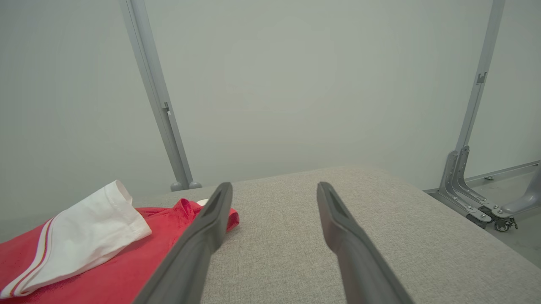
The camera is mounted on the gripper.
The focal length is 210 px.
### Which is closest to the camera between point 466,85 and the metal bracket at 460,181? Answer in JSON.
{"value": "point 466,85"}

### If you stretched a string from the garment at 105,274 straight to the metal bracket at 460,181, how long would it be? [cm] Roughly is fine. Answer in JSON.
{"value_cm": 112}

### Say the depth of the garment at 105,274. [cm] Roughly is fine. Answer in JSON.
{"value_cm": 21}

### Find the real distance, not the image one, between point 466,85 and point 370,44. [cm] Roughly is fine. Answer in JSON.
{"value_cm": 39}

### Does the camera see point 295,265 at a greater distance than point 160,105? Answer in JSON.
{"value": false}

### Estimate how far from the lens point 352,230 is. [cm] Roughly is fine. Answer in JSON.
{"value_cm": 8}

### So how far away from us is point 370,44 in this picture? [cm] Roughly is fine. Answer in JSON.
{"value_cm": 59}

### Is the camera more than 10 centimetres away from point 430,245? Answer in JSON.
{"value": true}

